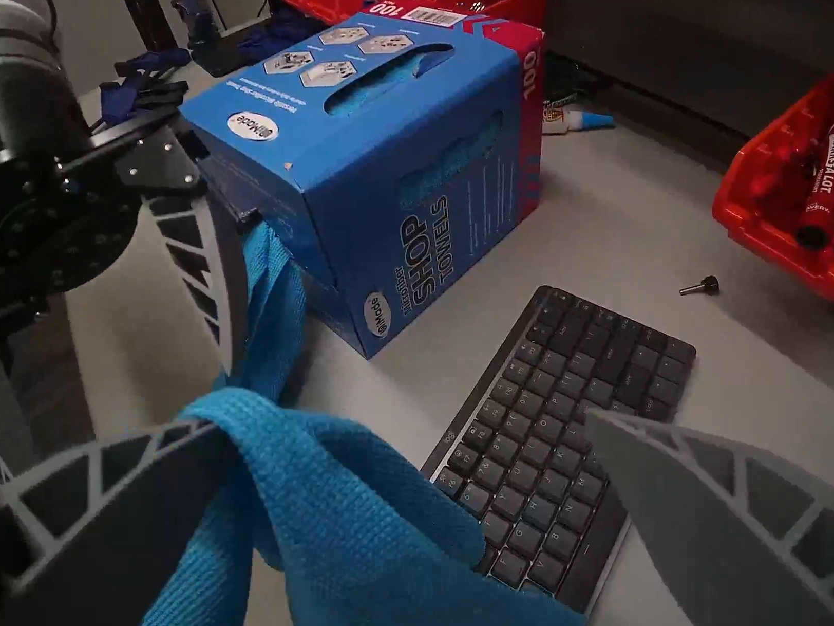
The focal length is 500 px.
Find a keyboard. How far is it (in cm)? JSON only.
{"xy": [517, 461], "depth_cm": 31.8}
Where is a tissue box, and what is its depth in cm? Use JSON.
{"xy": [385, 143], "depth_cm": 30.9}
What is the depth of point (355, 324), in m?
0.378
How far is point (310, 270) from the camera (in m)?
0.367
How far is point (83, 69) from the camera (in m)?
2.062
